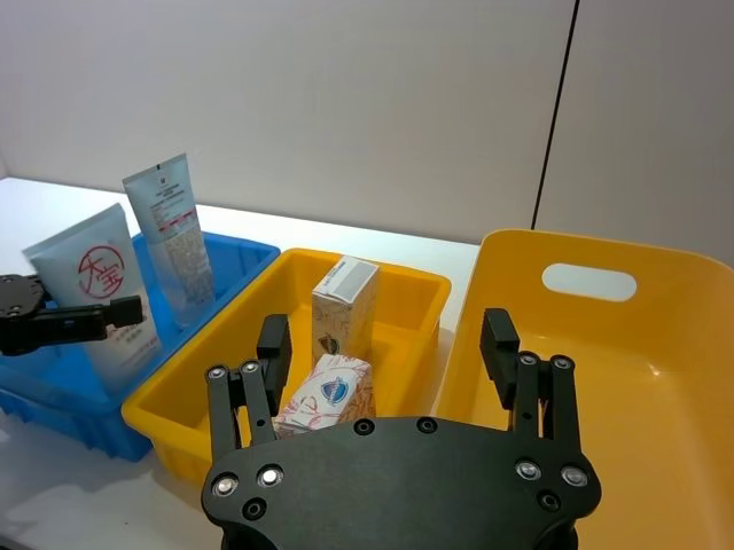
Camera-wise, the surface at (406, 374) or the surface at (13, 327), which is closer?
The surface at (13, 327) sits closer.
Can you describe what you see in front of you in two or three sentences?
Three open bins stand on a white surface against a plain pale wall: a blue one on the left, a yellow one in the middle and a larger yellow-orange one on the right. The blue bin holds two light-coloured tubes, the middle bin holds two small patterned boxes, and no items can be seen in the right one. A black two-fingered gripper is in the foreground, and part of another black mechanism is at the left edge.
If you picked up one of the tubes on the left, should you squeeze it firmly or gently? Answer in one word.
Gently
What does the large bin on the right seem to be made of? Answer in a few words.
Smooth, glossy plastic
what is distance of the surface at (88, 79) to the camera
26.2 inches from the camera.
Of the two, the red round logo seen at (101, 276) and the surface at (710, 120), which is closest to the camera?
It looks like the red round logo seen at (101, 276) is nearer.
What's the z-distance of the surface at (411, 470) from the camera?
4.4 inches, roughly.
